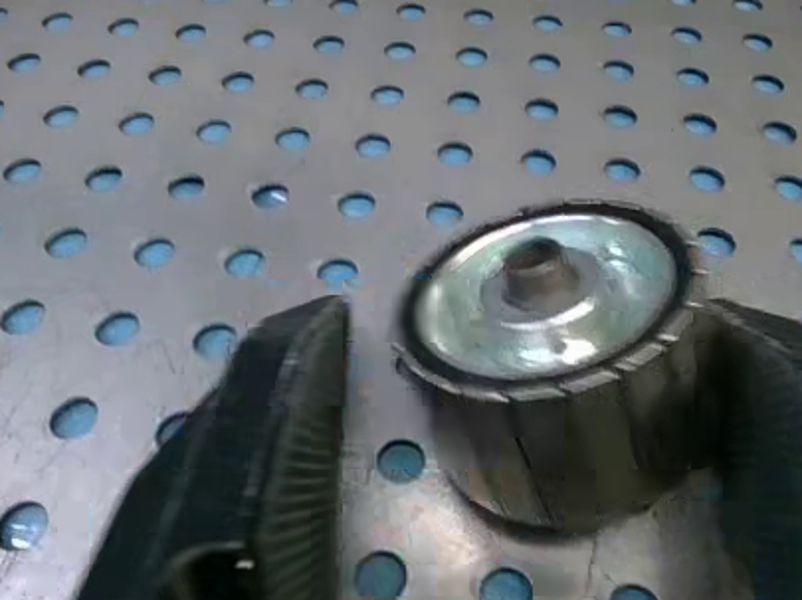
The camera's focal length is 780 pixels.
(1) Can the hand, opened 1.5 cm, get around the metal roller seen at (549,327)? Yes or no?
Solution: no
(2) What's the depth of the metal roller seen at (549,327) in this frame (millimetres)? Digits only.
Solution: 87
